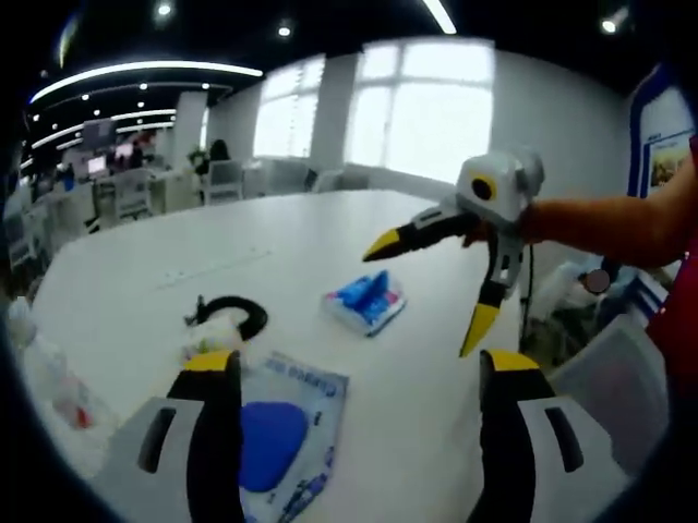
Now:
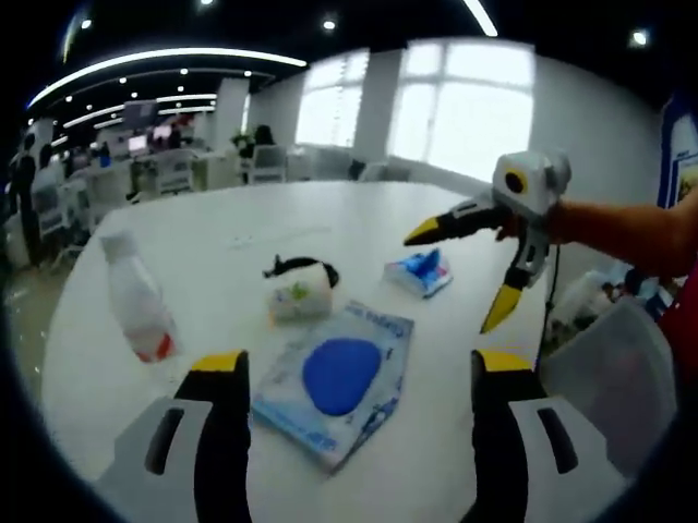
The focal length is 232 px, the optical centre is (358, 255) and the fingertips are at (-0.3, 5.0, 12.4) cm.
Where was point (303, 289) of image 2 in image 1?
[211, 346]
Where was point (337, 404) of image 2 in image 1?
[257, 480]
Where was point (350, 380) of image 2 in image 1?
[271, 451]
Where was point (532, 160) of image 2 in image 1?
[500, 163]
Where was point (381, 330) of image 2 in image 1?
[308, 389]
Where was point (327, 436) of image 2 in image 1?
[249, 513]
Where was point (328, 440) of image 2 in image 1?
[251, 517]
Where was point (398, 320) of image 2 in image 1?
[329, 376]
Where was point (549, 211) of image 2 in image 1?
[521, 216]
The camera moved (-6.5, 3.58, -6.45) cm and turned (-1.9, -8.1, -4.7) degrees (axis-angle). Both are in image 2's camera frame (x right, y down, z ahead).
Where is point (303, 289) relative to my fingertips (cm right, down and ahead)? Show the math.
In image 1: (211, 346)
Lens distortion: too large to triangulate
Depth ≈ 28.0 cm
Right of the camera ≈ -6.8 cm
Down from the camera ≈ 4.2 cm
From the fingertips = (right, down, depth) - fingertips = (-6.8, 4.2, 28.0) - (-0.3, 5.0, 12.4) = (-6.5, -0.8, 15.6) cm
Would closing now pinch that exact spot? no
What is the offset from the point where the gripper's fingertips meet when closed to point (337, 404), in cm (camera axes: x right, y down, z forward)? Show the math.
In image 1: (257, 480)
Lens distortion: too large to triangulate
Depth ≈ 19.2 cm
Right of the camera ≈ -2.0 cm
Down from the camera ≈ 14.6 cm
From the fingertips = (right, down, depth) - fingertips = (-2.0, 14.6, 19.2) - (-0.3, 5.0, 12.4) = (-1.7, 9.6, 6.8) cm
Would closing now pinch that exact spot? no
